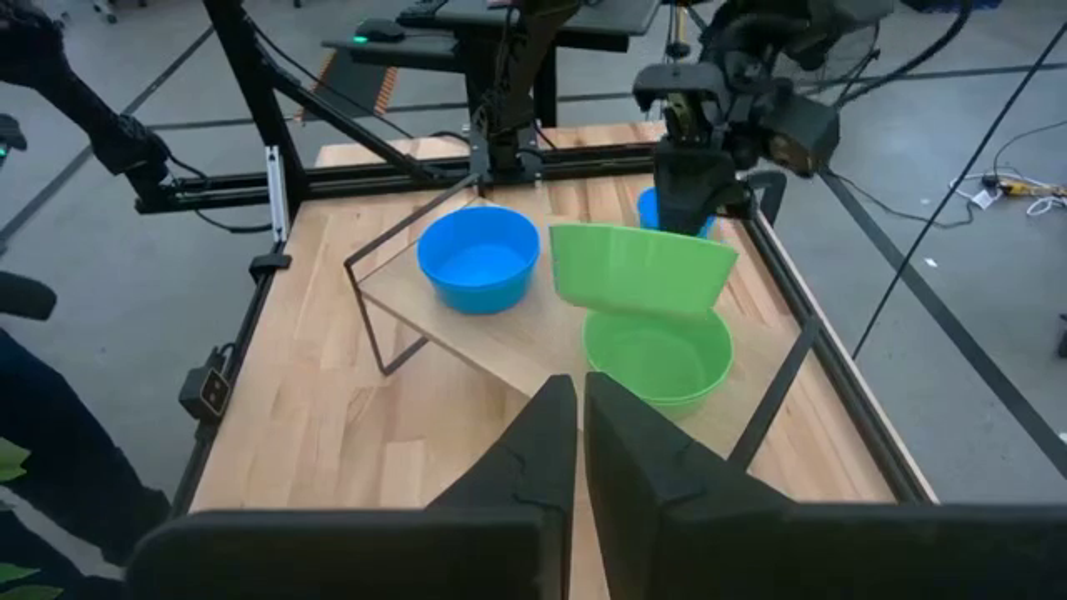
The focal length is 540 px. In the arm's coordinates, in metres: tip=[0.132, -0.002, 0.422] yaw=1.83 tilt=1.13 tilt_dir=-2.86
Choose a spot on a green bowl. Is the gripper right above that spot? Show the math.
Green bowl: pixel (664, 357)
Spot straight below the gripper: below the picture
Offset right in the picture ~ 0.092 m
Offset up in the picture ~ 0.229 m
Picture right, in the arm's axes = (cos(yaw), sin(yaw)) = (cos(1.83), sin(1.83)) = (-0.256, 0.967)
Picture up, in the arm's axes = (-sin(yaw), cos(yaw)) = (-0.967, -0.256)
Move = offset right * picture right + offset up * picture up = 0.092 * (-0.256, 0.967) + 0.229 * (-0.967, -0.256) = (-0.245, 0.030) m
New position = tip + move = (0.132, -0.002) + (-0.245, 0.030) = (-0.113, 0.028) m
Length of the move = sqrt((-0.245)**2 + 0.030**2) = 0.247 m
Lined up (within 0.02 m)? 0.247 >= 0.02, so no
